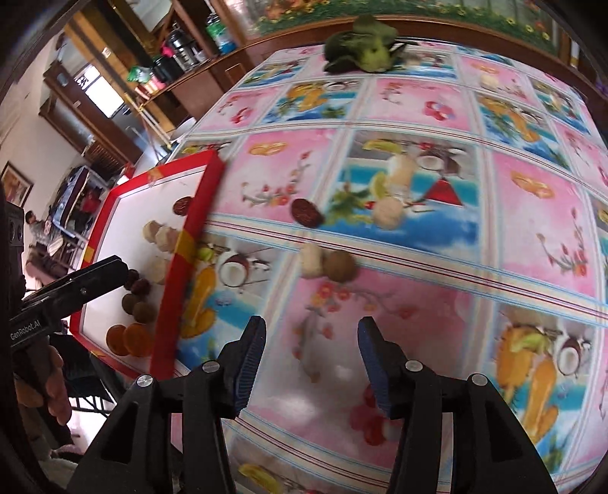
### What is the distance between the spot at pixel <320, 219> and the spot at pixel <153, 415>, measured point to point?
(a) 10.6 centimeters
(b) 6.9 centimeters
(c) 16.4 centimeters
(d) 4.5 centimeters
c

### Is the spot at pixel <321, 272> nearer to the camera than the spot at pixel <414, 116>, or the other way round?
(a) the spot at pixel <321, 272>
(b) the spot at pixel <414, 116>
a

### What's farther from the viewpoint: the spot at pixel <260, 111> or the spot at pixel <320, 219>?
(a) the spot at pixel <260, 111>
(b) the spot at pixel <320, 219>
a

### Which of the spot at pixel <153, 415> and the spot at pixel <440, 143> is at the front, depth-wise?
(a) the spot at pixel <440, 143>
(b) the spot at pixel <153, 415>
b

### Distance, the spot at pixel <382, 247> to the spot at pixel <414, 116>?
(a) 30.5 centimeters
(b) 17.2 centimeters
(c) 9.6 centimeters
b

